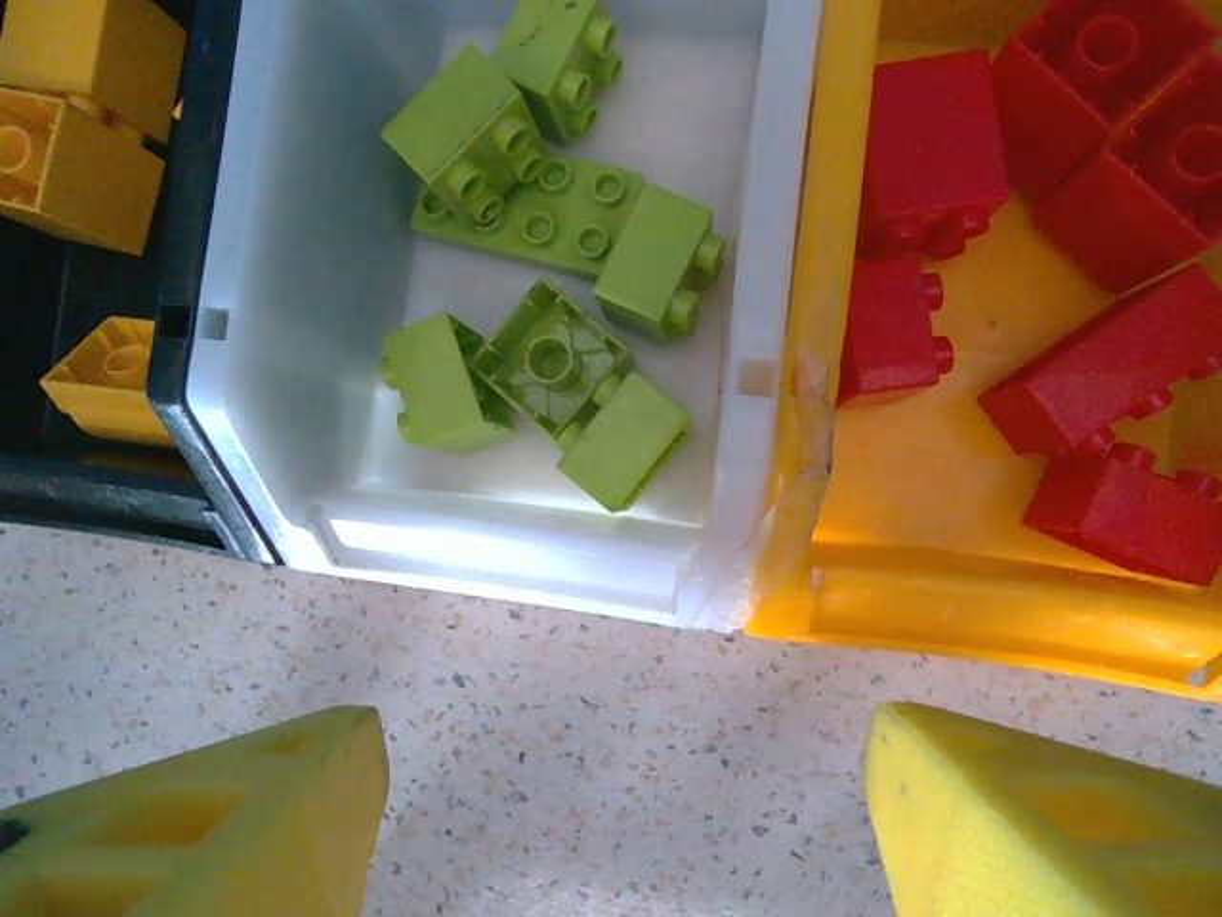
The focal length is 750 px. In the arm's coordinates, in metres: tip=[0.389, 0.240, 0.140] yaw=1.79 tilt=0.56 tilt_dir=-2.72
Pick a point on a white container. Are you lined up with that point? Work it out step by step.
White container: pixel (316, 272)
Spot straight below the gripper: (677, 624)
Offset right in the image ~ -0.082 m
Offset up in the image ~ 0.089 m
Image right, in the arm's axes = (cos(yaw), sin(yaw)) = (cos(1.79), sin(1.79)) = (-0.217, 0.976)
Image up, in the arm's axes = (-sin(yaw), cos(yaw)) = (-0.976, -0.217)
Move = offset right * image right + offset up * image up = -0.082 * (-0.217, 0.976) + 0.089 * (-0.976, -0.217) = (-0.069, -0.099) m
New position = tip + move = (0.389, 0.240) + (-0.069, -0.099) = (0.320, 0.141) m
Length of the move = sqrt((-0.069)**2 + (-0.099)**2) = 0.121 m
Lined up (within 0.02 m)? 0.121 >= 0.02, so no
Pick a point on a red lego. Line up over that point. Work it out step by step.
Red lego: pixel (936, 186)
Spot straight below the gripper: (677, 624)
Offset right in the image ~ 0.066 m
Offset up in the image ~ 0.108 m
Image right, in the arm's axes = (cos(yaw), sin(yaw)) = (cos(1.79), sin(1.79)) = (-0.217, 0.976)
Image up, in the arm's axes = (-sin(yaw), cos(yaw)) = (-0.976, -0.217)
Move = offset right * image right + offset up * image up = 0.066 * (-0.217, 0.976) + 0.108 * (-0.976, -0.217) = (-0.120, 0.041) m
New position = tip + move = (0.389, 0.240) + (-0.120, 0.041) = (0.269, 0.281) m
Length of the move = sqrt((-0.120)**2 + 0.041**2) = 0.127 m
Lined up to begin with (within 0.02 m)? 0.127 >= 0.02, so no
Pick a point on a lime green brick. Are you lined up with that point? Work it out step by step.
Lime green brick: pixel (455, 415)
Spot straight below the gripper: (677, 624)
Offset right in the image ~ -0.055 m
Offset up in the image ~ 0.057 m
Image right, in the arm's axes = (cos(yaw), sin(yaw)) = (cos(1.79), sin(1.79)) = (-0.217, 0.976)
Image up, in the arm's axes = (-sin(yaw), cos(yaw)) = (-0.976, -0.217)
Move = offset right * image right + offset up * image up = -0.055 * (-0.217, 0.976) + 0.057 * (-0.976, -0.217) = (-0.044, -0.066) m
New position = tip + move = (0.389, 0.240) + (-0.044, -0.066) = (0.345, 0.174) m
Length of the move = sqrt((-0.044)**2 + (-0.066)**2) = 0.079 m
Lined up (within 0.02 m)? 0.079 >= 0.02, so no
